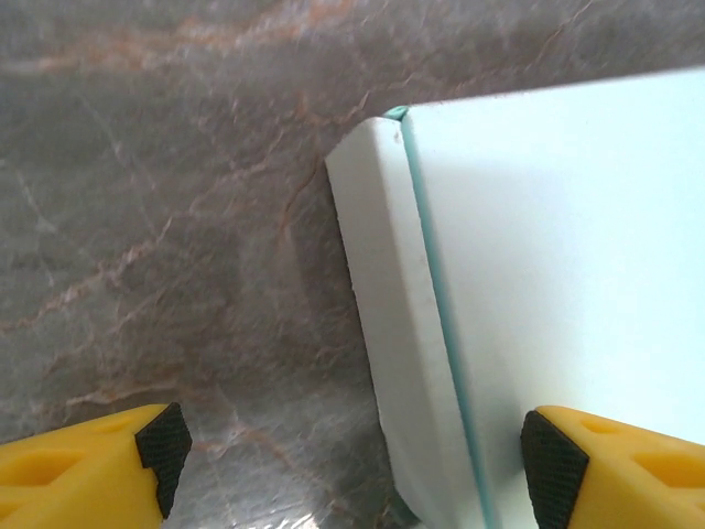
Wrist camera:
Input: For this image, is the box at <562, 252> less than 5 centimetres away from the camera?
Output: No.
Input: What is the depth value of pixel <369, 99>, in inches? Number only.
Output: 5.1
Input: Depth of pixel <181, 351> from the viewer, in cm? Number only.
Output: 11.0
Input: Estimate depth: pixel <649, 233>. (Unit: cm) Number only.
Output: 11.3
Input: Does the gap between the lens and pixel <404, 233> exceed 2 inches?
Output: Yes.
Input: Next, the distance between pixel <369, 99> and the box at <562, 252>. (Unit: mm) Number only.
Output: 70
